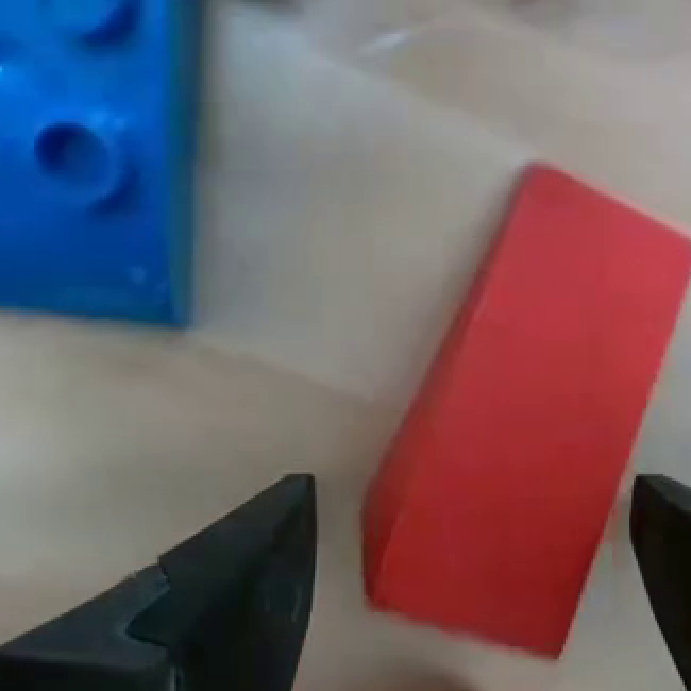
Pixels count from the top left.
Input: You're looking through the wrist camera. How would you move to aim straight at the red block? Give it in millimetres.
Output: 5 millimeters to the right, 19 millimeters up
